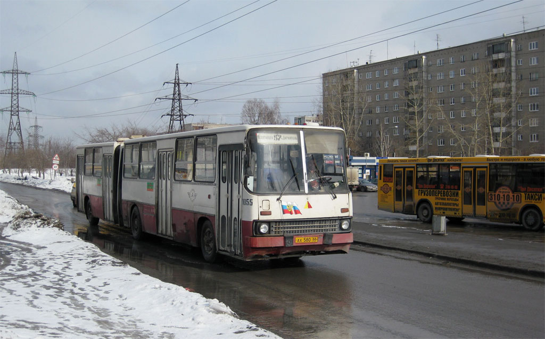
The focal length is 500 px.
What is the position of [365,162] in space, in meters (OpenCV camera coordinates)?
(12.36, -0.88, 65.50)

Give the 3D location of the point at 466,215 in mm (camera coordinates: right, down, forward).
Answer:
(8283, 1966, 21141)

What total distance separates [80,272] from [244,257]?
306 cm

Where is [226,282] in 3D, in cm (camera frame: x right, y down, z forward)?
(-87, 214, 939)

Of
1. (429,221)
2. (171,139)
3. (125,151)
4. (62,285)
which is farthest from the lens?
(429,221)

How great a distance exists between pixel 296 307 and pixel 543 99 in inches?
2839

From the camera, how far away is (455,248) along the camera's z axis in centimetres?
1327

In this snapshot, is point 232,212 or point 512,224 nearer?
point 232,212

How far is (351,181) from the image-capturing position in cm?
5825

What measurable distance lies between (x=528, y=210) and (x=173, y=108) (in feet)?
105

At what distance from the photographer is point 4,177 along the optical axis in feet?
227

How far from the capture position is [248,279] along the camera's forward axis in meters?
9.75

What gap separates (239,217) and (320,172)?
1.89 m

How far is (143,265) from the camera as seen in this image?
1121 centimetres

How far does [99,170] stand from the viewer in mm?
18750

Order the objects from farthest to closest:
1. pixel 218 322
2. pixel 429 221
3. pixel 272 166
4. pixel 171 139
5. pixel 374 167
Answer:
pixel 374 167, pixel 429 221, pixel 171 139, pixel 272 166, pixel 218 322

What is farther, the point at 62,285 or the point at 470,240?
the point at 470,240

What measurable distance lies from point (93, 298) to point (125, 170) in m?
9.67

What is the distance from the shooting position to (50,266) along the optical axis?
977cm

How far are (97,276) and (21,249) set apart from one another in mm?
4367

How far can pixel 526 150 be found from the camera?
2672 inches

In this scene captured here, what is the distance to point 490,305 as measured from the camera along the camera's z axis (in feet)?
25.3

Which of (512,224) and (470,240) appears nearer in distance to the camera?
(470,240)
